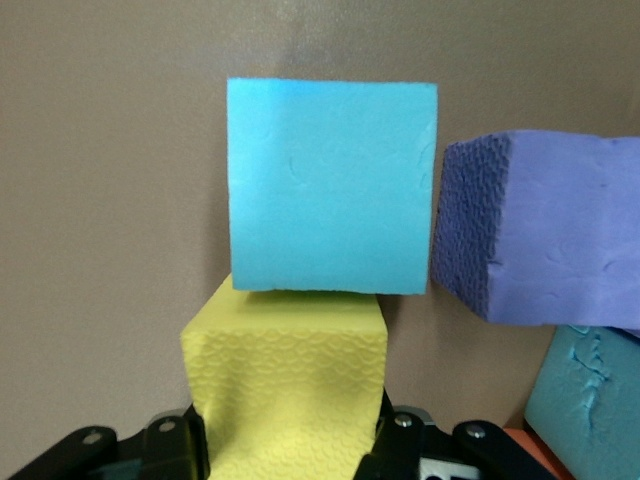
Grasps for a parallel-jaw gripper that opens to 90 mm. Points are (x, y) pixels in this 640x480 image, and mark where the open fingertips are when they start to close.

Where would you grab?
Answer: [[218, 184], [441, 188]]

